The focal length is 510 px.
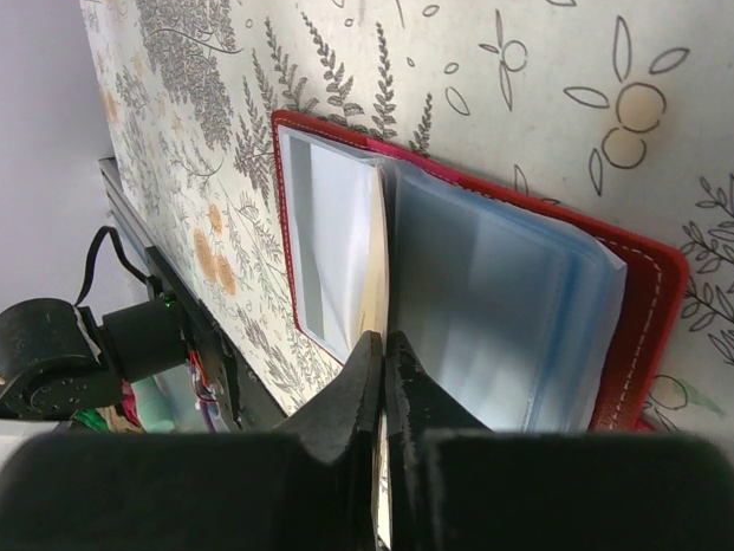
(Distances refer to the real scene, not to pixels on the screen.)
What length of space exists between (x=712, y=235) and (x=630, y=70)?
3.4 centimetres

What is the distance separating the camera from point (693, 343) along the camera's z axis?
0.097 metres

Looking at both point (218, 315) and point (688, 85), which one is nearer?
point (688, 85)

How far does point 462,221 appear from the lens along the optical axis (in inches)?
5.10

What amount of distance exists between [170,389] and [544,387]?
660 millimetres

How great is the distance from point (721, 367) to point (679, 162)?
0.131 ft

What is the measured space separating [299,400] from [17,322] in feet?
0.787

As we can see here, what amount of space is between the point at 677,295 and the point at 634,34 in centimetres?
4.9

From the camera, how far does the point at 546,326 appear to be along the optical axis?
0.116 meters

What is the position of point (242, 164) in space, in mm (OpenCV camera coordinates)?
(-62, -56, 261)

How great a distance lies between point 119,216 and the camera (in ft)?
2.100

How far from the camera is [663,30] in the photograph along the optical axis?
0.086m

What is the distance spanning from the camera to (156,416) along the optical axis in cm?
74.0

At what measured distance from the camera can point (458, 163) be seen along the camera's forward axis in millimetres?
136

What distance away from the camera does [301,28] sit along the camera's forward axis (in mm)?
180

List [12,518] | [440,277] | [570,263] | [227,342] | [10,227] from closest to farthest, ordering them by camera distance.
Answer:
1. [12,518]
2. [570,263]
3. [440,277]
4. [227,342]
5. [10,227]

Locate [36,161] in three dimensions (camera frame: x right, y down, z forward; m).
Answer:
(-0.385, -0.133, 0.608)

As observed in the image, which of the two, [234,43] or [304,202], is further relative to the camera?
[234,43]

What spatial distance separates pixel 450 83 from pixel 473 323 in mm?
63

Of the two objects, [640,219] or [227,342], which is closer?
[640,219]

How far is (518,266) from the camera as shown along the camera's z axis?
0.118 m

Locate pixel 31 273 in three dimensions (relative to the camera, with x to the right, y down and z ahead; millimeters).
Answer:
(-428, -2, 665)

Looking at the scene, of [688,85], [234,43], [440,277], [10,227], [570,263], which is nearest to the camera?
[688,85]
